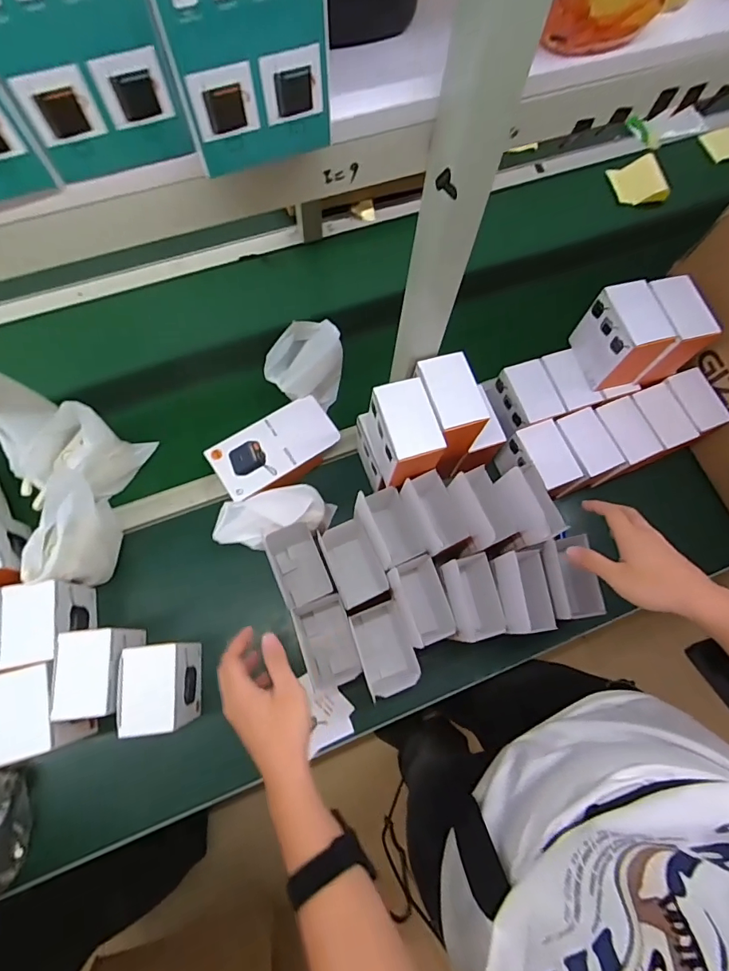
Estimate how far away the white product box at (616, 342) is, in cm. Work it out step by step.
Opposite edges: (576, 360), (663, 311)
Physical span ≈ 14.3 cm
Apparent span = √((663 - 576)² + (360 - 311)²) = 100 px
Focal length ≈ 470 px
Depth = focal length × physical span / apparent span = 470 × 14.3 / 100 = 67.2 cm
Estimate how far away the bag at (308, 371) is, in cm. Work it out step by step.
Opposite edges: (325, 319), (325, 411)
Physical span ≈ 14.7 cm
Apparent span = 411 - 319 = 92 px
Depth = focal length × physical span / apparent span = 470 × 14.7 / 92 = 75.1 cm
